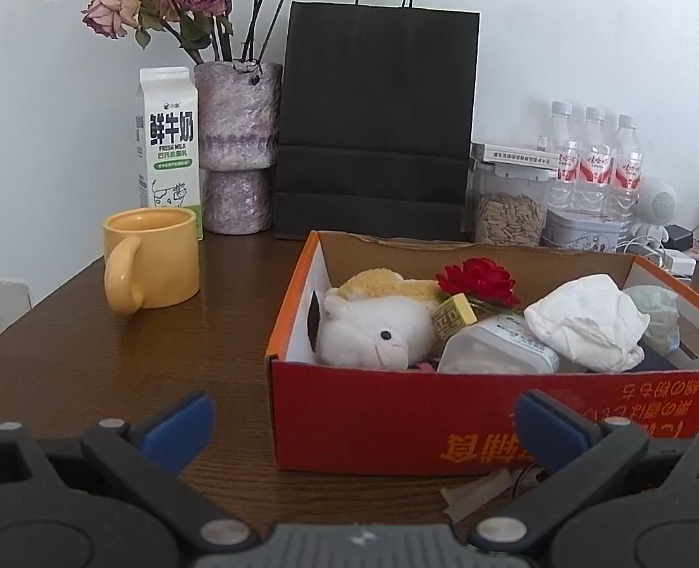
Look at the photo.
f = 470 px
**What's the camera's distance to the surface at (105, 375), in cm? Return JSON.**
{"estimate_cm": 31.1}

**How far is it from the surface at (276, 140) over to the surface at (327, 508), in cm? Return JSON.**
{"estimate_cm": 51.5}

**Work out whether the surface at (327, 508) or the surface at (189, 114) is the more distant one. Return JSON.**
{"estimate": "surface at (189, 114)"}

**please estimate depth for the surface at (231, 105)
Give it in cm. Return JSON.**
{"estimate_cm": 57.3}

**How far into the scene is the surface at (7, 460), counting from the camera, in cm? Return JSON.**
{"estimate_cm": 7.1}

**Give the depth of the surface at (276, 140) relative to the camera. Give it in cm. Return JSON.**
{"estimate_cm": 62.1}

